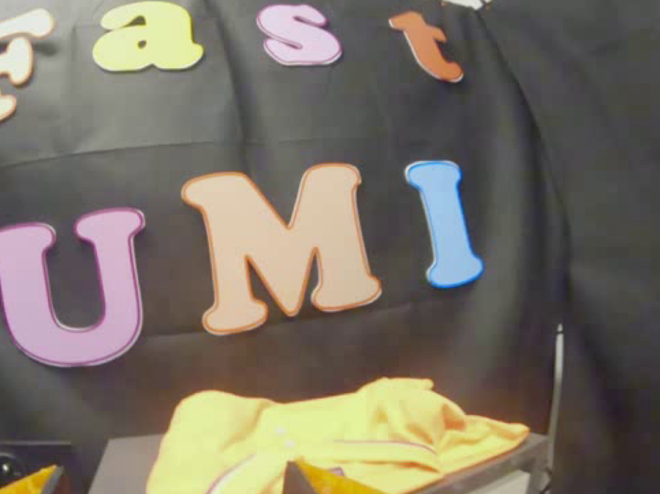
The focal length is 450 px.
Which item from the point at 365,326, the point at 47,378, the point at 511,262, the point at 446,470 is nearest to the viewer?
the point at 446,470

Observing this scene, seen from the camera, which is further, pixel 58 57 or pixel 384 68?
pixel 384 68

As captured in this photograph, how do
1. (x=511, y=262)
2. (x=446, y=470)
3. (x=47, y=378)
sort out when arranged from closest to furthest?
(x=446, y=470) → (x=47, y=378) → (x=511, y=262)

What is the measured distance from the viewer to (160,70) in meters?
0.780

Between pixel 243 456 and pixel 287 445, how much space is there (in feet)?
0.151

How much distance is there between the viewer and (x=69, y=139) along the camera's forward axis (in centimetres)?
68.4

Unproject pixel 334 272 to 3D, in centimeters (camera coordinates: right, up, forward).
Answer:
(0.8, -5.1, 80.8)

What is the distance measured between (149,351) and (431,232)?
2.002 feet

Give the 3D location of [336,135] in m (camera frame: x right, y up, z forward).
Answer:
(0.024, 0.254, 0.883)

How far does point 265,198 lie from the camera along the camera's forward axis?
790 millimetres

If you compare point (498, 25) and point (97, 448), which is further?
point (498, 25)

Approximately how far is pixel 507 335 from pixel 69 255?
3.072 feet

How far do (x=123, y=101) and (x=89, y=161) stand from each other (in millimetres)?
156

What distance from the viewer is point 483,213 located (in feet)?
3.280

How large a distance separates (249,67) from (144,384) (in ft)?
2.418

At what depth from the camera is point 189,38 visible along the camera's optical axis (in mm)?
821

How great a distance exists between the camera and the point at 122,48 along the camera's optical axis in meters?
0.763

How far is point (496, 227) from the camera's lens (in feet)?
3.296

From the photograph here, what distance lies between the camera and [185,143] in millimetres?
759

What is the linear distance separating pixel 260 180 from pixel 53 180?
0.371m

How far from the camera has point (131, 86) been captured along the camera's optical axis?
0.749 metres

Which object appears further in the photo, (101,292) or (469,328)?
(469,328)

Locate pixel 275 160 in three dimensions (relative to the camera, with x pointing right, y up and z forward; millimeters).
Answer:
(-95, 185, 819)
